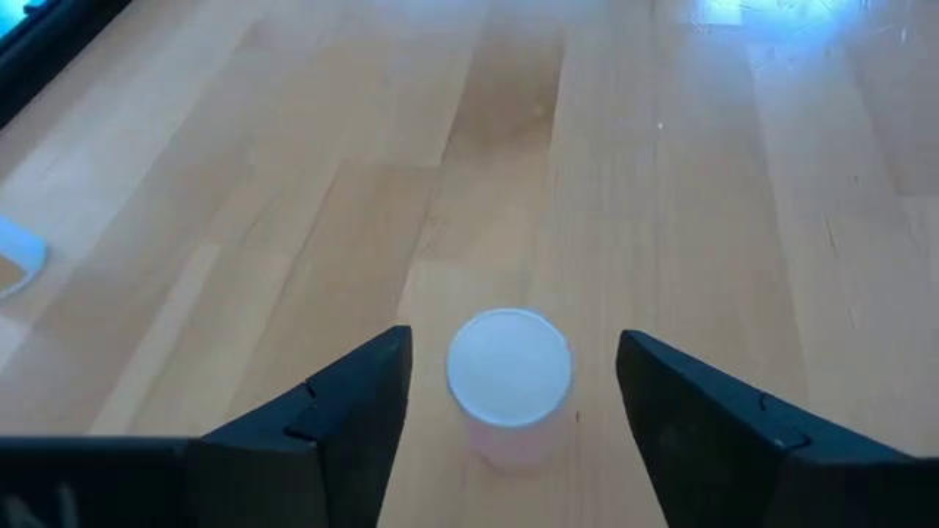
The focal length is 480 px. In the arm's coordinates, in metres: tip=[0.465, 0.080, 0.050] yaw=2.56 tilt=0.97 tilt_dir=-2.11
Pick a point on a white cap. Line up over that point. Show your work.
White cap: pixel (509, 367)
Spot straight below the gripper: (517, 350)
Error right in the picture ≈ -0.002 m
Error up in the picture ≈ -0.006 m
Picture right, in the arm's axes = (cos(yaw), sin(yaw)) = (cos(2.56), sin(2.56)) = (-0.836, 0.549)
Picture up, in the arm's axes = (-sin(yaw), cos(yaw)) = (-0.549, -0.836)
Move = error right · picture right + error up · picture up = -0.002 · (-0.836, 0.549) + (-0.006) · (-0.549, -0.836) = (0.005, 0.004) m
Target = tip + move = (0.465, 0.080) + (0.005, 0.004) = (0.470, 0.084) m
Distance to move = √(0.005² + 0.004²) = 0.006 m
Lined up to begin with (within 0.02 m)? 0.006 < 0.02, so yes
